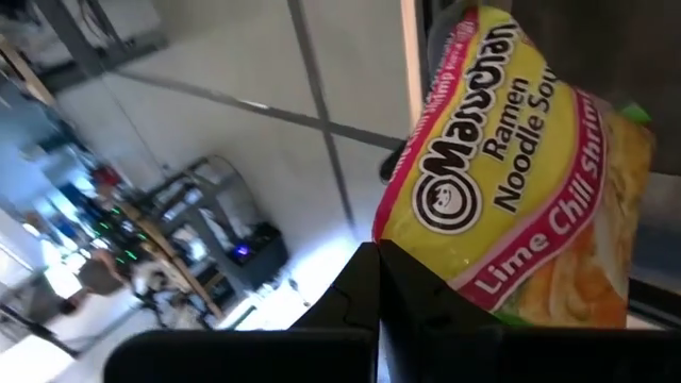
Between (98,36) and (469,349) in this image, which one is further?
(98,36)

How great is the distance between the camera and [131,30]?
2359 millimetres

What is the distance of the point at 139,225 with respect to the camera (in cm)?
273.5

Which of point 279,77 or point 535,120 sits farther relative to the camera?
point 279,77

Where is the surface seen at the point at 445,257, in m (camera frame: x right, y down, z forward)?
(0.033, 0.020, 0.111)

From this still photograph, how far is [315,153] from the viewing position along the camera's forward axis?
6.623ft

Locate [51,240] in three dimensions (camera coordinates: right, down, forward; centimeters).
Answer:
(-309.1, 48.9, 360.8)

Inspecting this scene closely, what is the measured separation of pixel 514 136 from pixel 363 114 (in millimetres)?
1498

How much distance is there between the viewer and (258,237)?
10.786ft

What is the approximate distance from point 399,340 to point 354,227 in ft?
7.211

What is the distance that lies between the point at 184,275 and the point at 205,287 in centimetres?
41.1

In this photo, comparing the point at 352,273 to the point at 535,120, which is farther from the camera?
the point at 535,120

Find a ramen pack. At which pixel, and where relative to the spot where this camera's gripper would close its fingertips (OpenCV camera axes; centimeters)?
[522,192], offset (5.2, -2.0, 1.0)

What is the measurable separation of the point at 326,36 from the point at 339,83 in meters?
0.205

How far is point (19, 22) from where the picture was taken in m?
1.835

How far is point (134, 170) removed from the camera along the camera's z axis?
153.60 inches

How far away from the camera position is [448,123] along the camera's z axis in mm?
125

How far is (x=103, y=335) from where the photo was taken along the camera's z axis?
3745mm
